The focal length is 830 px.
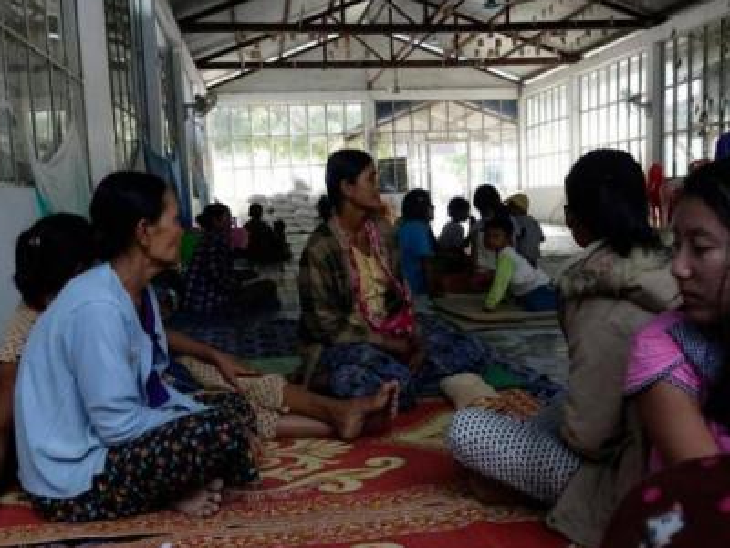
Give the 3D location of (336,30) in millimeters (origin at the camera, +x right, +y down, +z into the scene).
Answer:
(-404, -3491, 11943)

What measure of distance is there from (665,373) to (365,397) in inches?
63.6

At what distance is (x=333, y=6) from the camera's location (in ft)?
44.7

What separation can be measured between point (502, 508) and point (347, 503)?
15.8 inches

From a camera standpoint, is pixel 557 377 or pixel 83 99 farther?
pixel 83 99

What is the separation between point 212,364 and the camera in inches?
109

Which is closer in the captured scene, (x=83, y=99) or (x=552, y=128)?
(x=83, y=99)

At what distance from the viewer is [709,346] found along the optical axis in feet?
4.05

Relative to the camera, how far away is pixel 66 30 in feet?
17.4

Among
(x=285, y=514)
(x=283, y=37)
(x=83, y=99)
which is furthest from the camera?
(x=283, y=37)

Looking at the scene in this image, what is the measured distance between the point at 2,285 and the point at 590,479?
2.74 metres

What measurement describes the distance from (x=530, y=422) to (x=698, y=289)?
888mm

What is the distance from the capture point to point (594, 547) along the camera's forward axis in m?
1.73

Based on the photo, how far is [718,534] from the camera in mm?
578

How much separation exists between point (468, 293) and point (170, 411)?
14.1 ft

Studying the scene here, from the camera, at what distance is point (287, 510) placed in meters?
2.08

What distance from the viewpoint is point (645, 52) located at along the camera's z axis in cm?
1357

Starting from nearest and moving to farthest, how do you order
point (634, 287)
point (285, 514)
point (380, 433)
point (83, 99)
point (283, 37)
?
point (634, 287) → point (285, 514) → point (380, 433) → point (83, 99) → point (283, 37)

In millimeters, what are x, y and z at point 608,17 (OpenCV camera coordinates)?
(3936, -4139, 13418)

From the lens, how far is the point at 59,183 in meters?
4.23

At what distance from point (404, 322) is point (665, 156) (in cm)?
1105

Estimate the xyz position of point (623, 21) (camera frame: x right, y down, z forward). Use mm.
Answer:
(3967, -3880, 12756)

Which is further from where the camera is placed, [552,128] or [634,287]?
[552,128]
